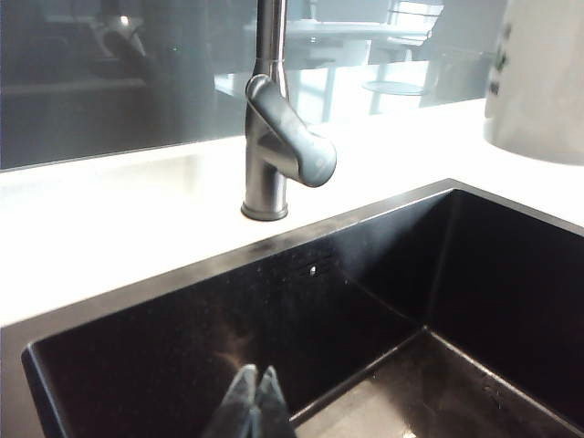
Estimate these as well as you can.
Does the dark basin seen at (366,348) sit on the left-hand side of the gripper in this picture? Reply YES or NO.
NO.

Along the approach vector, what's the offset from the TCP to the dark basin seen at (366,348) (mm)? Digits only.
289

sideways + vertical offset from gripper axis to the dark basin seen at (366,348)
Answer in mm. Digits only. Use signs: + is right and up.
(85, -287)

